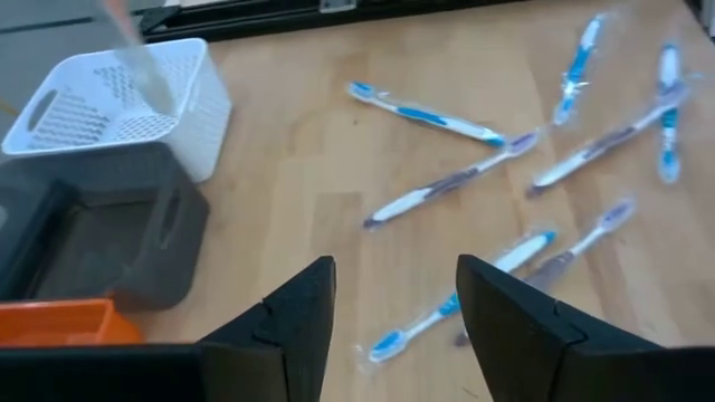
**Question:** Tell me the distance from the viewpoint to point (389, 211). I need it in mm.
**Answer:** Close to 339 mm.

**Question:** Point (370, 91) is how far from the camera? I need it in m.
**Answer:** Maybe 0.429 m.

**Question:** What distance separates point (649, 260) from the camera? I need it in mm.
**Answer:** The camera is 283 mm from point (649, 260).

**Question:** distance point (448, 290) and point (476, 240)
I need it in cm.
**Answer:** Roughly 5.2 cm.

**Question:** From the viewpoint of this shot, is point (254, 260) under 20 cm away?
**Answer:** No

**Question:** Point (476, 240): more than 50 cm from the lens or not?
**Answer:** No

